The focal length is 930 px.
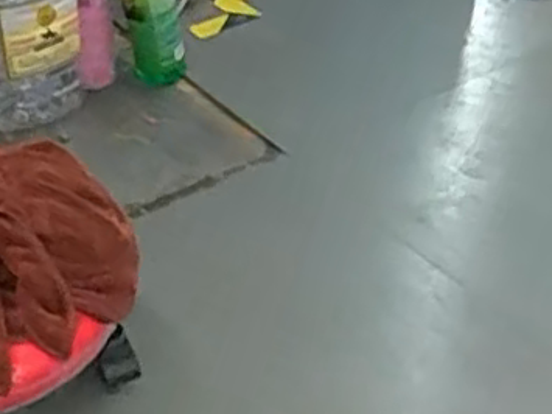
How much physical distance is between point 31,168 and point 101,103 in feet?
1.703

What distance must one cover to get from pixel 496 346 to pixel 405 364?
0.311ft

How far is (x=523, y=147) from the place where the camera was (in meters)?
1.252

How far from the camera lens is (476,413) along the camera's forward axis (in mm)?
892

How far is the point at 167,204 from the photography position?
1185 millimetres

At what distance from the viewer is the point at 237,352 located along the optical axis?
3.264 feet

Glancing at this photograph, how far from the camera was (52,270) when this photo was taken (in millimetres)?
738

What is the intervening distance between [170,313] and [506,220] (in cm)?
41.8

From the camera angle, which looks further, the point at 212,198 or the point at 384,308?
the point at 212,198

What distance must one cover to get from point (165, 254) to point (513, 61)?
64.6cm

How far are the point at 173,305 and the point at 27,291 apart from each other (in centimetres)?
34.0

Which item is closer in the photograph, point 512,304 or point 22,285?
point 22,285

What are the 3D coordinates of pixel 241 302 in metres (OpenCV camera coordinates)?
(-0.040, 0.109, 1.058)

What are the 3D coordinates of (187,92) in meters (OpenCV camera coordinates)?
(-0.131, -0.167, 1.363)

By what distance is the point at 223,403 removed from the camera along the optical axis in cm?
91.6

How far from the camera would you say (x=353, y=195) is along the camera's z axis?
116.9cm

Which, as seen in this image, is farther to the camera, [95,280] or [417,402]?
[417,402]

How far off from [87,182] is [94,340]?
5.60 inches

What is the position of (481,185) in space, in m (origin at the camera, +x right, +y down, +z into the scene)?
(0.257, -0.026, 1.202)

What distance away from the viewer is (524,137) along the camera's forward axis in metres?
1.259

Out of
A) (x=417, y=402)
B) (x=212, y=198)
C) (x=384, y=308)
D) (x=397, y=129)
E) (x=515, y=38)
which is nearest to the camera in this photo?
(x=417, y=402)

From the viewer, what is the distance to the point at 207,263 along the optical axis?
110.6 cm

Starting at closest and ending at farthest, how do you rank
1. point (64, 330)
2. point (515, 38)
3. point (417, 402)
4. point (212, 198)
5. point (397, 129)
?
1. point (64, 330)
2. point (417, 402)
3. point (212, 198)
4. point (397, 129)
5. point (515, 38)
